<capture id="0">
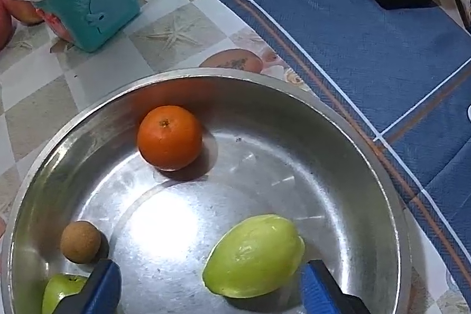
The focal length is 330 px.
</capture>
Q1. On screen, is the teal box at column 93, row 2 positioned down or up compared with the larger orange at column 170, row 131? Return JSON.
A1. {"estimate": "up"}

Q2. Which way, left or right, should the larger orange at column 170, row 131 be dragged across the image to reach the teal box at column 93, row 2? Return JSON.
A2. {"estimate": "left"}

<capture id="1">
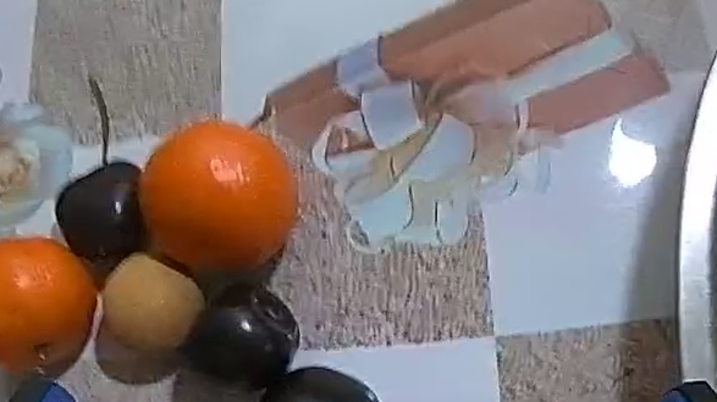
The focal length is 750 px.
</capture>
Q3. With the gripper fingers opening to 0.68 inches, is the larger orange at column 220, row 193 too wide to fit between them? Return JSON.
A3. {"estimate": true}

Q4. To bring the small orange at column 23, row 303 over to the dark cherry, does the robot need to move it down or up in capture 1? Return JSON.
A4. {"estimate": "up"}

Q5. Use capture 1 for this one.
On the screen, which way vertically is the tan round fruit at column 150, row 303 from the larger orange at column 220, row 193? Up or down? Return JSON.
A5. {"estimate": "down"}

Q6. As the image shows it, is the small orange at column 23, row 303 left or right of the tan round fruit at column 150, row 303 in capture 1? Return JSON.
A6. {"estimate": "left"}

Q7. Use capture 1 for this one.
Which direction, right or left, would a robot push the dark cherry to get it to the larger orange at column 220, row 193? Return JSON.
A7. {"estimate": "right"}

